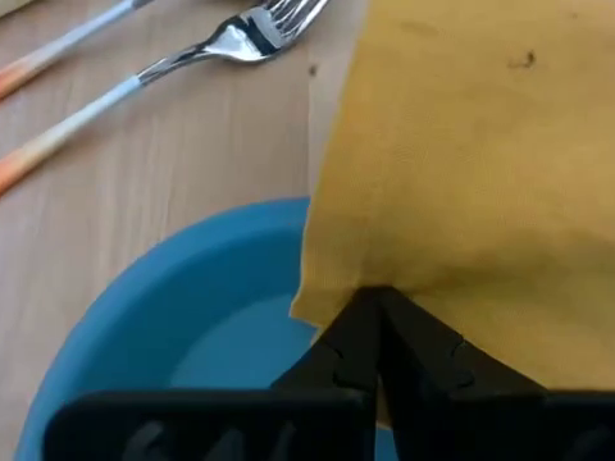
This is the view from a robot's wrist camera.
Is the distance from the camera to the point at (586, 261) greater than the distance to the fork located at (229, 37)? Answer: No.
How far back from the lens is the point at (513, 288)? Answer: 4.1 inches.
What's the depth of the point at (402, 279) in this frame? Answer: 4.1 inches.
In terms of depth, which comes first from the camera: the point at (137, 246) or the point at (408, 281)? Answer: The point at (408, 281).
Estimate the true distance between the point at (137, 246) and the point at (408, 174). Answer: 3.2 inches.
